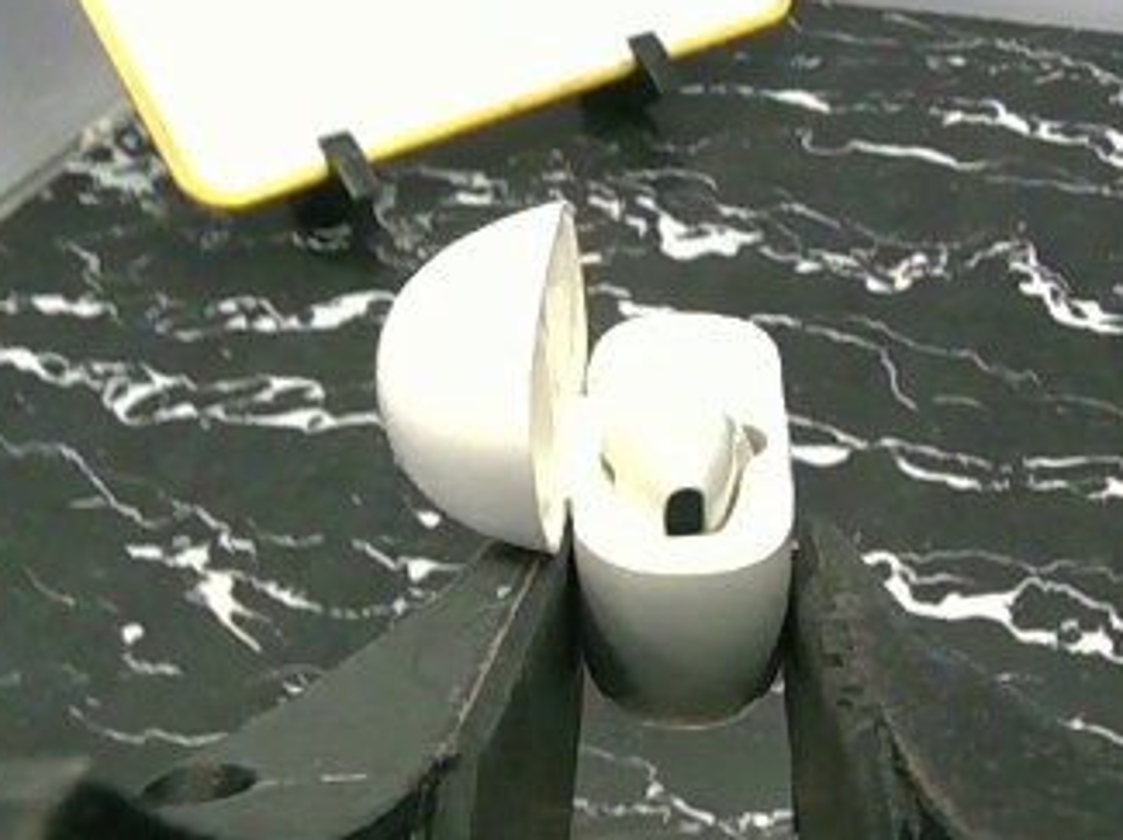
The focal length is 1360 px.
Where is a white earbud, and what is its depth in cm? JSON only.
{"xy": [675, 454], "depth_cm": 12.9}
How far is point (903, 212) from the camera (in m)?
0.549
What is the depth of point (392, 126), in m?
0.549
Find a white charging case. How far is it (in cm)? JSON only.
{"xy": [499, 395], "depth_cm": 11.7}
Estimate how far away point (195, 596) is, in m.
0.396
